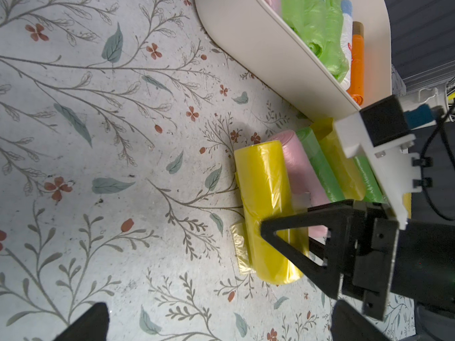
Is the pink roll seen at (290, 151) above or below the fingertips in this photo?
In the photo, the pink roll seen at (290, 151) is above the fingertips.
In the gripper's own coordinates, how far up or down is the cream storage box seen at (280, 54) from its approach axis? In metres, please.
The gripper should go 0.096 metres up.
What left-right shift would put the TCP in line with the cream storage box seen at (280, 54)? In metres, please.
Just about 0.067 metres to the right.
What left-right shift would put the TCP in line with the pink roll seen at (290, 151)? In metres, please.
Just about 0.081 metres to the right.
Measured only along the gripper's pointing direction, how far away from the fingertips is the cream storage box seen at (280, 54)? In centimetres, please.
The cream storage box seen at (280, 54): 21.4 centimetres.
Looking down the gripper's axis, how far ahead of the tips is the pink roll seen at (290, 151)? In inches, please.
Roughly 6.9 inches ahead of the tips.
